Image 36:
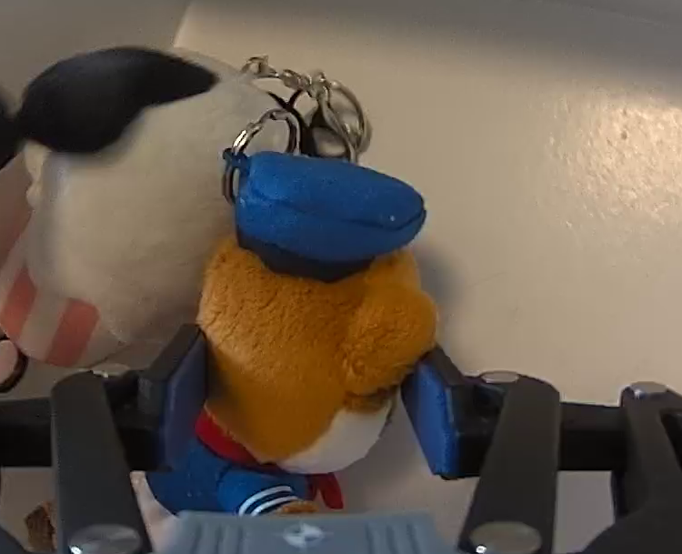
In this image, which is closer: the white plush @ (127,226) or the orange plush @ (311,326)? orange plush
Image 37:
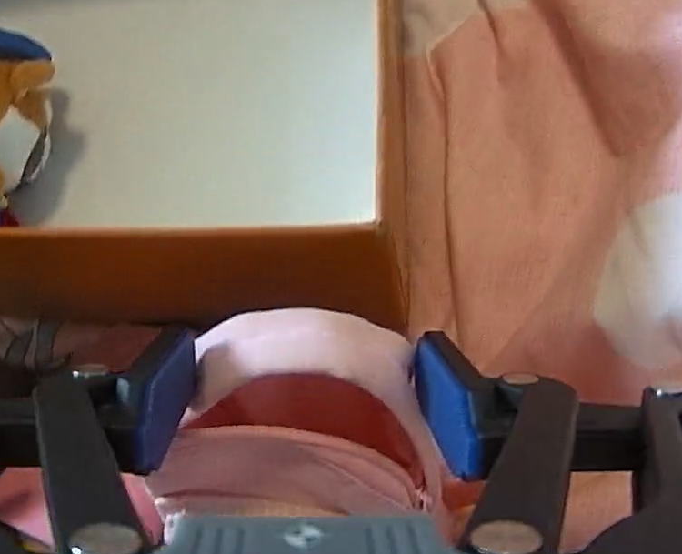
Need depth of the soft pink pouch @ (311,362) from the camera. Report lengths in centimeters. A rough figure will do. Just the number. 13
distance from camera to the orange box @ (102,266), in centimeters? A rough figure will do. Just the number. 20
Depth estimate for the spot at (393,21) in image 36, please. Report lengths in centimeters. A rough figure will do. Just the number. 22
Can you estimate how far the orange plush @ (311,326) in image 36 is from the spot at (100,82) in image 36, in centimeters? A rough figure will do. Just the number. 8
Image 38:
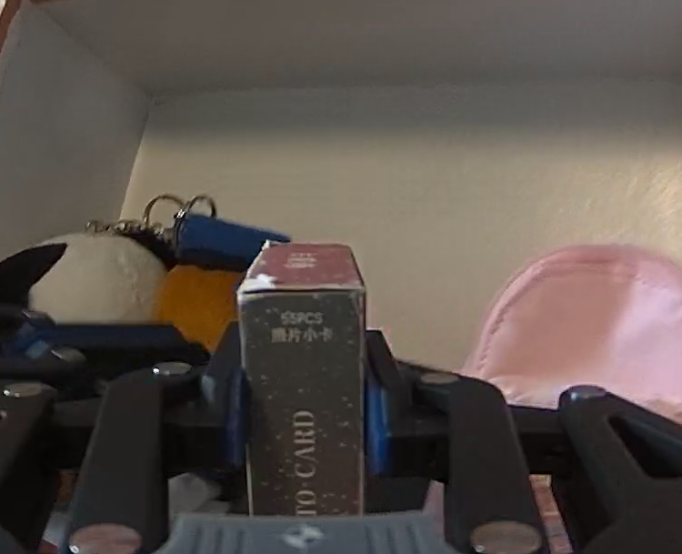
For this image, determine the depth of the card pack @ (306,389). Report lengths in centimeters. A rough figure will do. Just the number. 11
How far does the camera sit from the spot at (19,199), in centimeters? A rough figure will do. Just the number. 28
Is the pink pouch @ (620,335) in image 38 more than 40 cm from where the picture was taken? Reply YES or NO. NO
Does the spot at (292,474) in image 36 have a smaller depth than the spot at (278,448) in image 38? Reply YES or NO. NO
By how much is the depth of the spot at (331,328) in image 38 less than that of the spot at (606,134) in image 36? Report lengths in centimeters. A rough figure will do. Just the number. 9
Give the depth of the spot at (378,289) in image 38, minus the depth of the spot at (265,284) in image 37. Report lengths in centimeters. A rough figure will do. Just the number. 8
